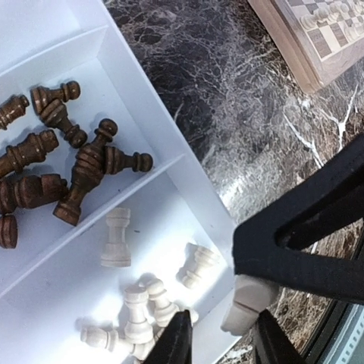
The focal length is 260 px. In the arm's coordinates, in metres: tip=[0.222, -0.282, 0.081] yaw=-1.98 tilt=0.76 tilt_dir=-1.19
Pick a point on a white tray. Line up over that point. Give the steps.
White tray: at (33, 258)
Spot straight below the gripper: (221, 321)
Error right in the image ≈ -0.074 m
Error up in the image ≈ 0.019 m
Image right, in the arm's axes = (cos(yaw), sin(yaw)) = (cos(-1.98), sin(-1.98)) = (-0.398, -0.917)
Image up, in the arm's axes = (-sin(yaw), cos(yaw)) = (0.917, -0.398)
Move = error right · image right + error up · image up = -0.074 · (-0.398, -0.917) + 0.019 · (0.917, -0.398) = (0.047, 0.060) m
New position = tip + move = (0.222, -0.282) + (0.047, 0.060) = (0.269, -0.222) m
Length of the move = √(0.047² + 0.060²) = 0.076 m
Already lined up (within 0.02 m)? 0.076 ≥ 0.02, so no
